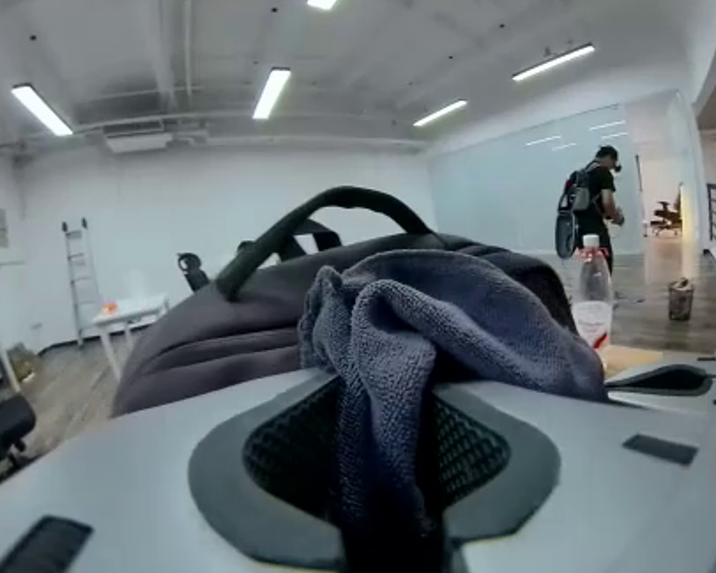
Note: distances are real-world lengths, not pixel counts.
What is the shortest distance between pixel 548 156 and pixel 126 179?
698.7 centimetres

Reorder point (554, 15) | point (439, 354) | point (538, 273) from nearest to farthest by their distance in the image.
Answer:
point (439, 354)
point (538, 273)
point (554, 15)

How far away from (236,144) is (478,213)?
188.76 inches

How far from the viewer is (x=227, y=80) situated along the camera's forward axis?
303.8 cm

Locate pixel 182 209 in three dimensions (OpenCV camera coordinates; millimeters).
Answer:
(-2745, -1104, 3657)

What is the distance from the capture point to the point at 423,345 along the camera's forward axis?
0.303ft

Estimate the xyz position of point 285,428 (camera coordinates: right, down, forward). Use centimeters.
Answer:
(-2.3, 4.6, 8.2)

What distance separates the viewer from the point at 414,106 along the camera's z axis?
4.787m

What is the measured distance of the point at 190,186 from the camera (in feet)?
11.938

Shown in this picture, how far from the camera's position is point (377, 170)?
201.18 inches

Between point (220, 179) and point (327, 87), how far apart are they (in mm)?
2485

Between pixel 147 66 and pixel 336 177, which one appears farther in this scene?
pixel 336 177

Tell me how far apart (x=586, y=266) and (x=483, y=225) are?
5217 millimetres

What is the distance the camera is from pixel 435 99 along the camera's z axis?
4.453 metres

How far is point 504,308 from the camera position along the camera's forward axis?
0.097 metres

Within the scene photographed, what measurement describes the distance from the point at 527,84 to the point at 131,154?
6798 mm

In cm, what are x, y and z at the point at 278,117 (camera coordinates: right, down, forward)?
(-139.4, -281.3, 388.1)

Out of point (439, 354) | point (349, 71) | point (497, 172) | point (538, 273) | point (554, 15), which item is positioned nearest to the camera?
point (439, 354)

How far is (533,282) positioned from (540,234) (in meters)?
5.287

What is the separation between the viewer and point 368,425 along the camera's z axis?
0.097 m

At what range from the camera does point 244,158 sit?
3.945 metres

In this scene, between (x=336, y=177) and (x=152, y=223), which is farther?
(x=336, y=177)

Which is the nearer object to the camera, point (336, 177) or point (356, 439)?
point (356, 439)
